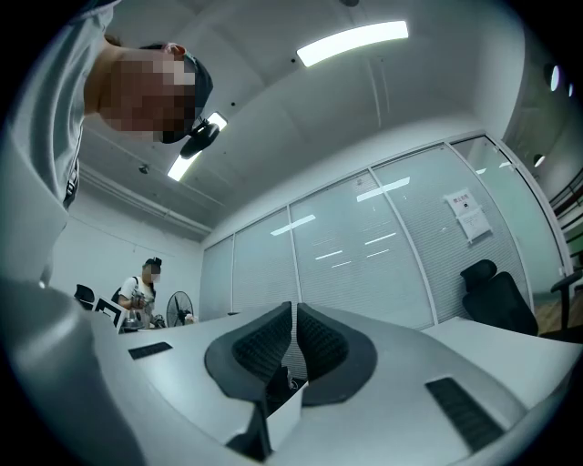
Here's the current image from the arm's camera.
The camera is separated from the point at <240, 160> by 2.62 m.
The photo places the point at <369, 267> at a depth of 1.16 m.
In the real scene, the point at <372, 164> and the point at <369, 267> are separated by 1.27 m, point to point.
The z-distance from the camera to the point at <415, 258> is 0.96 m.
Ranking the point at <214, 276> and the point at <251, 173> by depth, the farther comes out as the point at <251, 173>.
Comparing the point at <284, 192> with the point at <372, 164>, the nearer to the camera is the point at <372, 164>.
